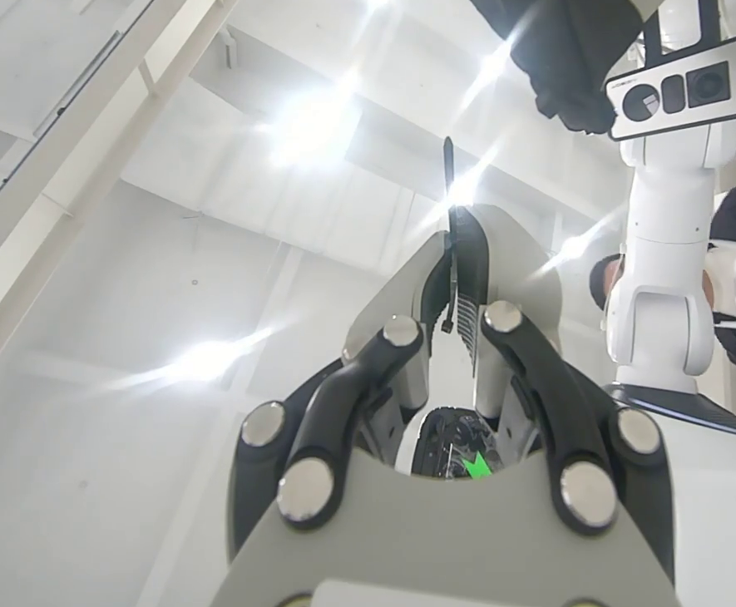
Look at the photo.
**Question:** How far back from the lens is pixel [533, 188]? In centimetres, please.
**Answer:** That's 536.1 centimetres.

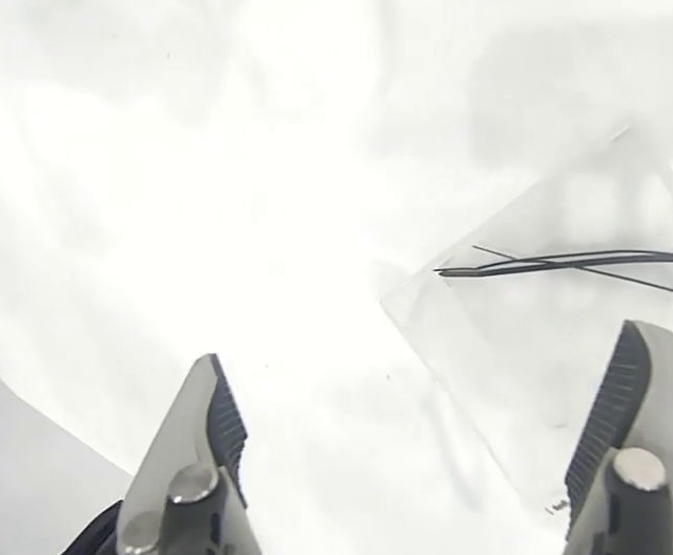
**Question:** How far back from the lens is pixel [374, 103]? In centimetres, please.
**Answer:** That's 18.6 centimetres.

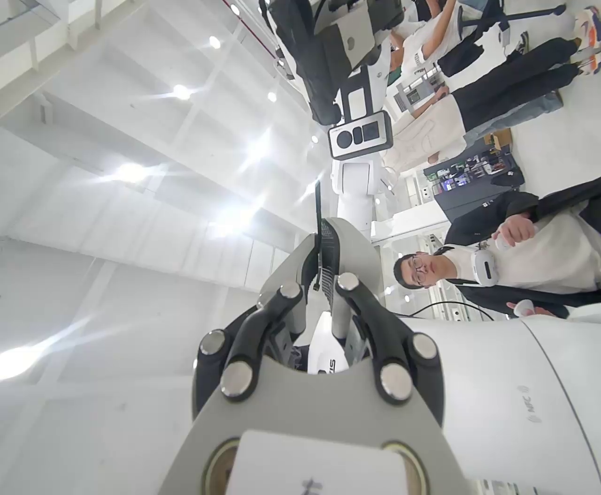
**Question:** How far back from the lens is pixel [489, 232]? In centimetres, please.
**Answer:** That's 98.0 centimetres.

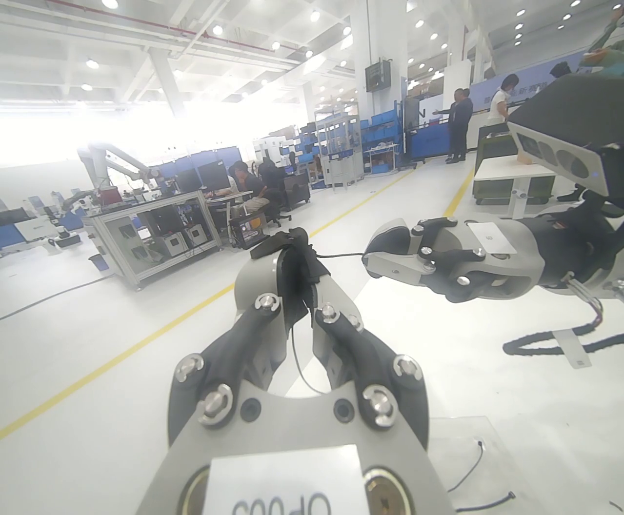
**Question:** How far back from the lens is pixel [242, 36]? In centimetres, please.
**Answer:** That's 481.8 centimetres.

